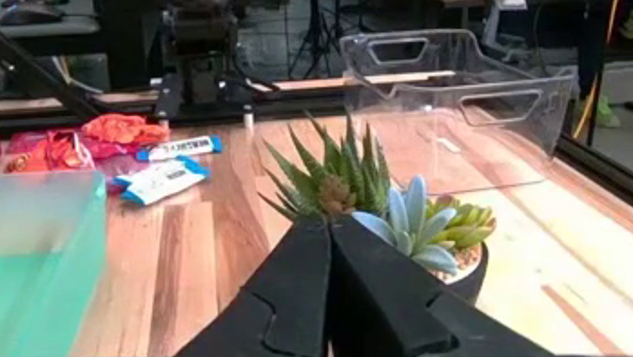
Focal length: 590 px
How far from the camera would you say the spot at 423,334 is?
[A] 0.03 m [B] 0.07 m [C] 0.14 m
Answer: B
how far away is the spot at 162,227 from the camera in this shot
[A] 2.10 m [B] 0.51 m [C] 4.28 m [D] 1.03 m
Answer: B
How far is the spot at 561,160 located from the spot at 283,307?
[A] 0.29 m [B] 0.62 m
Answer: B
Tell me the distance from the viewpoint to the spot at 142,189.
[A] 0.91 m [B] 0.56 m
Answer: B
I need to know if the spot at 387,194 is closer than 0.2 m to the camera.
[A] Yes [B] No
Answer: B
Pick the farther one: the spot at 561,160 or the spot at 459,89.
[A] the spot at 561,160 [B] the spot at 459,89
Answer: A
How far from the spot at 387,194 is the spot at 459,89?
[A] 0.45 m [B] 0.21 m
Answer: B
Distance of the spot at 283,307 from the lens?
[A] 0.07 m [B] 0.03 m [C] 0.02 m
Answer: A
